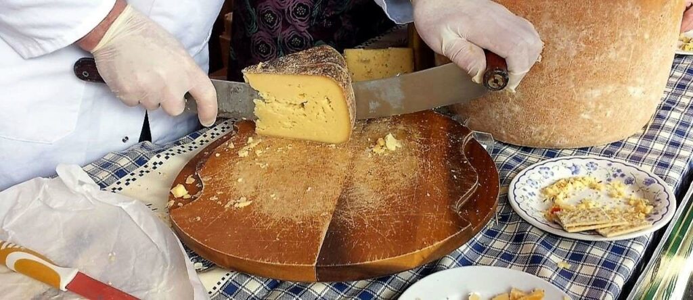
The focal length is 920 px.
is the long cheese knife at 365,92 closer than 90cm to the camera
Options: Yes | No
No
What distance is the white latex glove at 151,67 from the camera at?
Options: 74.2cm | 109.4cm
109.4cm
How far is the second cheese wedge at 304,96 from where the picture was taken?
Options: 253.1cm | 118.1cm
118.1cm
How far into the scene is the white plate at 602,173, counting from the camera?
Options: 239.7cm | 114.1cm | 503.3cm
114.1cm
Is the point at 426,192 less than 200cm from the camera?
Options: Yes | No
Yes
